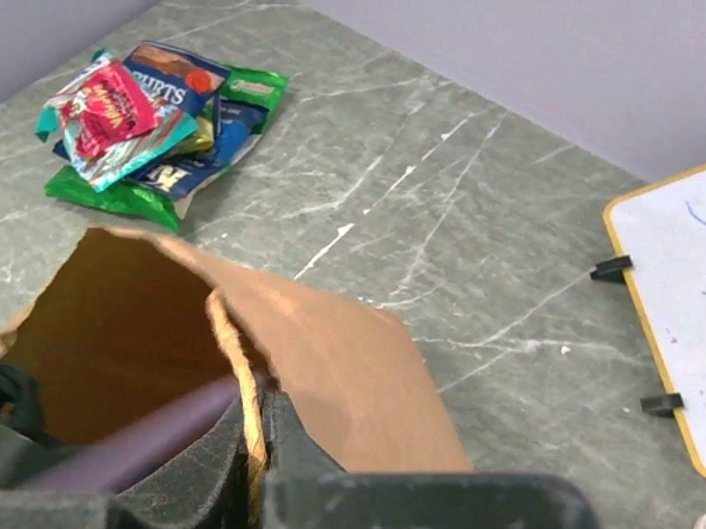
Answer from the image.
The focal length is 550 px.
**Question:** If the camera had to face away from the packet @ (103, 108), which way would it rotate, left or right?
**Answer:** Right

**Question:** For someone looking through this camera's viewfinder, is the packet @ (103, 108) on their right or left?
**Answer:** Left

